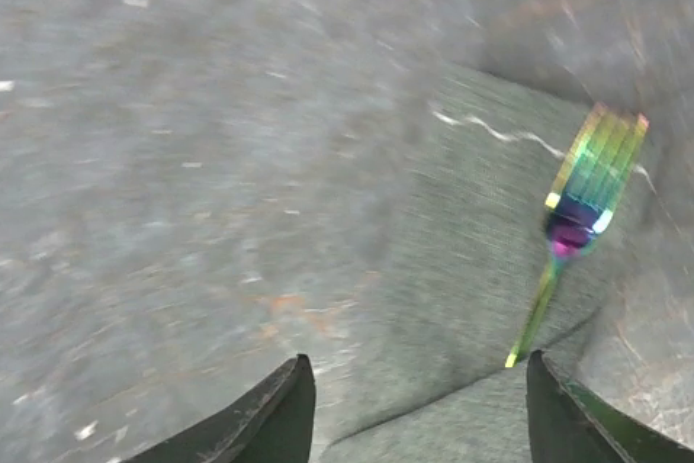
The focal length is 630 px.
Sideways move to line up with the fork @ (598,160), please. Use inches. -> Right: 2.8 inches.
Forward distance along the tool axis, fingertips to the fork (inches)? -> 4.7 inches.
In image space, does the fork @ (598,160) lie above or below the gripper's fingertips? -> Above.
